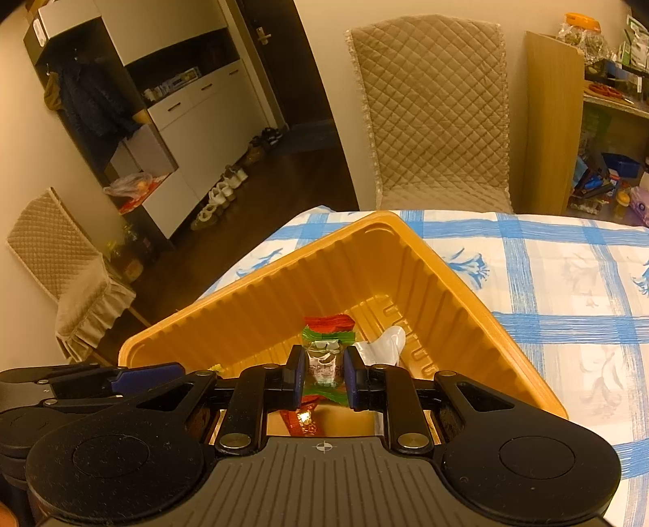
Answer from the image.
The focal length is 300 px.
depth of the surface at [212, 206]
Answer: 199.1 centimeters
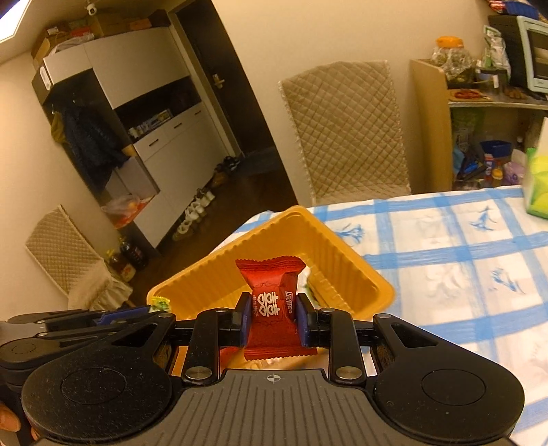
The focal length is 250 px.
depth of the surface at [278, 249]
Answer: 38.5 centimeters
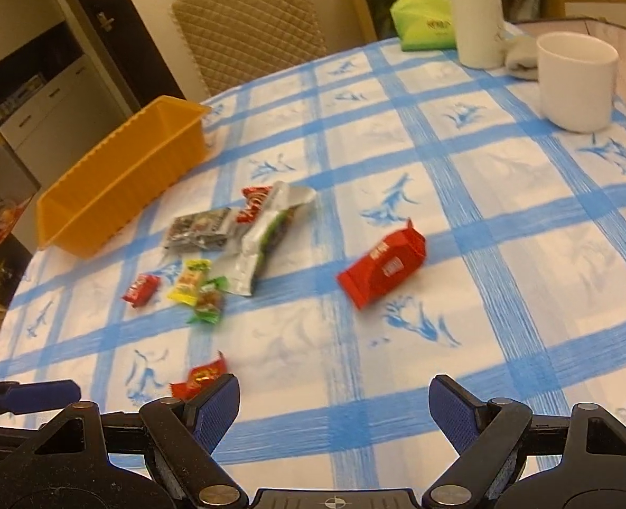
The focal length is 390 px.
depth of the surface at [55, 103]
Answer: 215.8 centimeters
